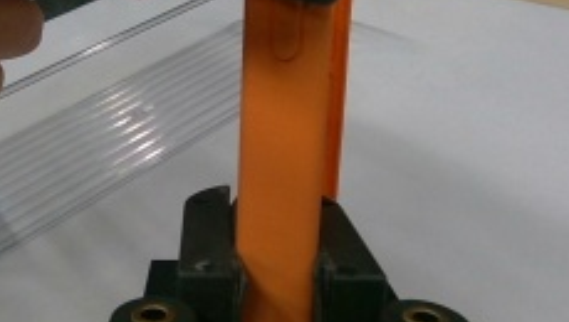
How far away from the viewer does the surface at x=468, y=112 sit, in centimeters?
Relative to the camera, the surface at x=468, y=112 sits at a depth of 29.0 centimeters.

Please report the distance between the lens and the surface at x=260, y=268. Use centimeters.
In this image, the depth of the surface at x=260, y=268 is roughly 7.7 centimeters.

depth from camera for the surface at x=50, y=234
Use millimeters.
Looking through the camera, the surface at x=50, y=234 is about 240 millimeters away.

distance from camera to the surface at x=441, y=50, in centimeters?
The surface at x=441, y=50 appears at a camera distance of 34.2 centimeters.

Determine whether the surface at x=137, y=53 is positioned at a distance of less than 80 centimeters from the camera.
yes

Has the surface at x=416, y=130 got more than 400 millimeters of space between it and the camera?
no

